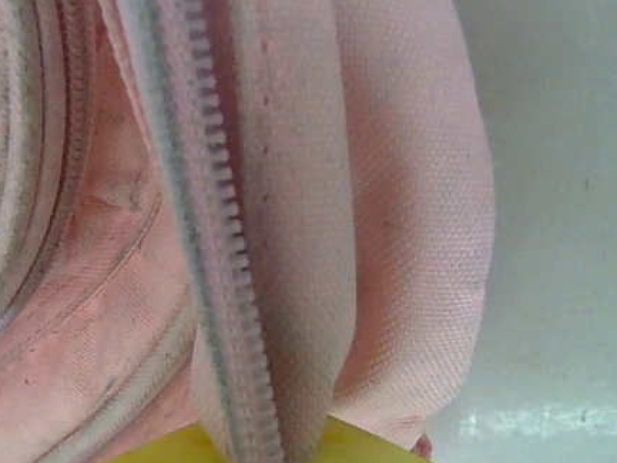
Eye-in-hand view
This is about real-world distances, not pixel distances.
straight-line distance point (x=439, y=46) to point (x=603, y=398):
0.11 meters
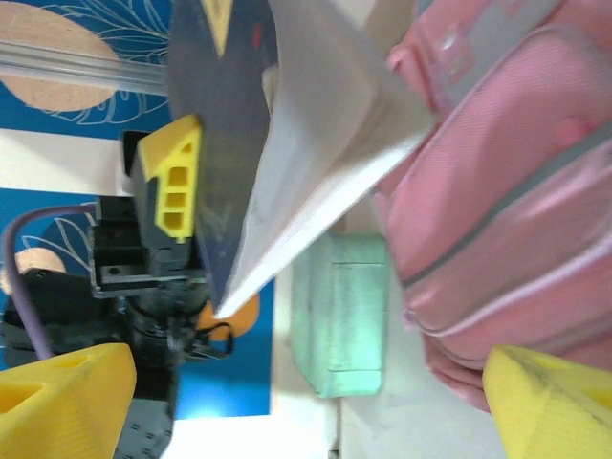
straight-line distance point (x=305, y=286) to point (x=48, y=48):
0.62 meters
